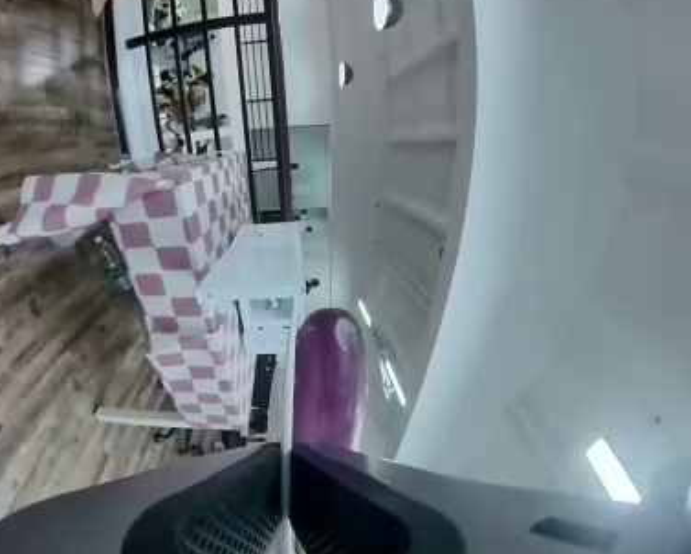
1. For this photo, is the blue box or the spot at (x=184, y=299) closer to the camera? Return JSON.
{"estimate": null}
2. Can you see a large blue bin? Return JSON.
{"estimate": false}
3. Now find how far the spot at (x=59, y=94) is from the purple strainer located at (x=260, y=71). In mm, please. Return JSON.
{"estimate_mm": null}
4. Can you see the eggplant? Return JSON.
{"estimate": true}
